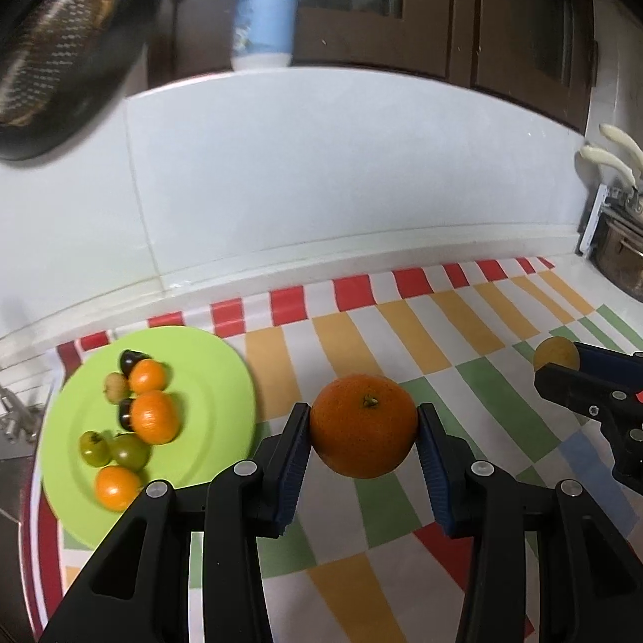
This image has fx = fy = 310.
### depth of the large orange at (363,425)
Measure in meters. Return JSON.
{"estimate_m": 0.09}

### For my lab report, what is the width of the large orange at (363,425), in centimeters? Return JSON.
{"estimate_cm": 4}

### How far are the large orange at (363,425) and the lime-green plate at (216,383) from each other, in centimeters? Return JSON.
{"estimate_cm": 18}

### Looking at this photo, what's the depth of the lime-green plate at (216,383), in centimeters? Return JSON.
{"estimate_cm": 23}

